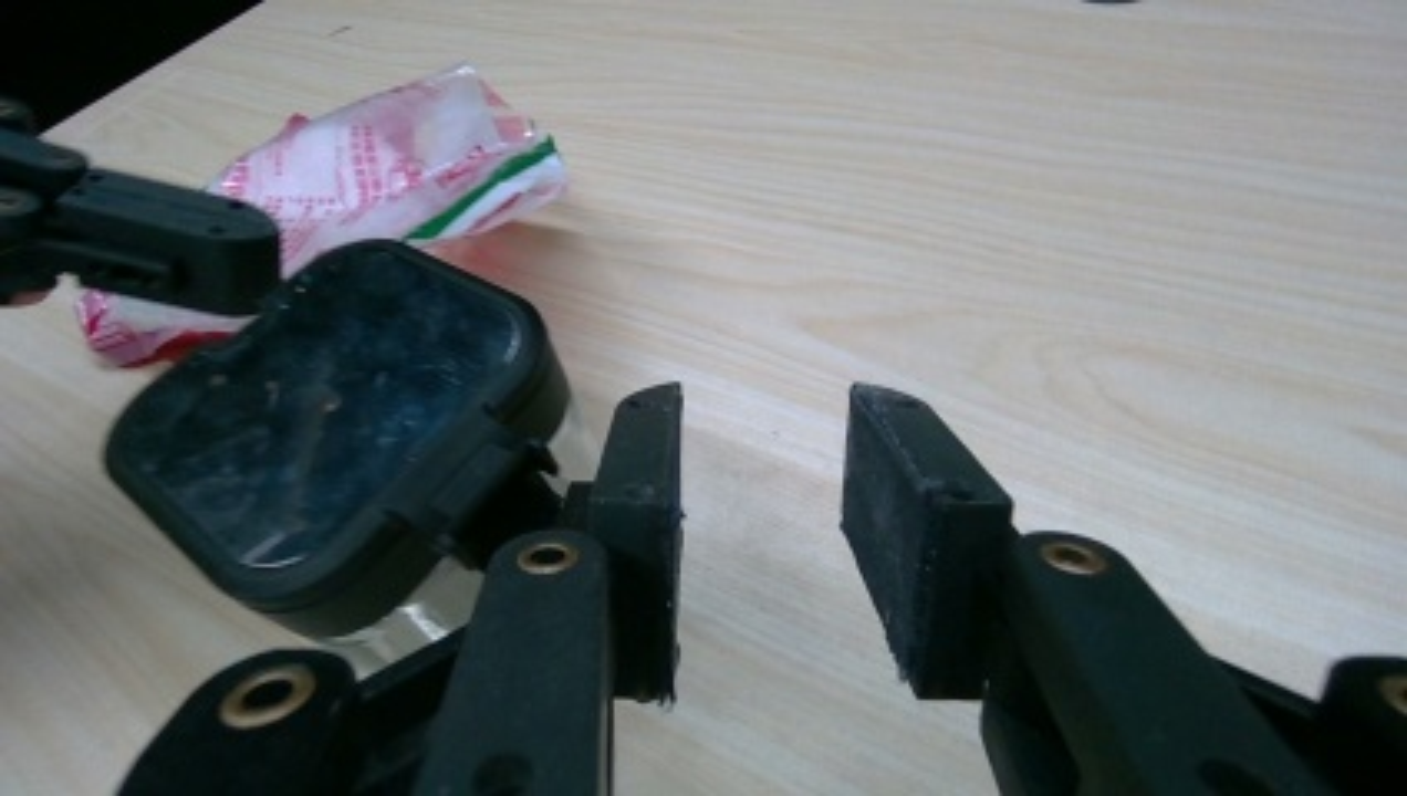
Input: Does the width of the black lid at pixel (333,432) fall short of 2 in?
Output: no
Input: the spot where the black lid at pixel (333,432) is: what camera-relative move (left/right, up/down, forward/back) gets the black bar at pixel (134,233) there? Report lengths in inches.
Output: right: 2.0 in / down: 1.7 in / back: 0.6 in
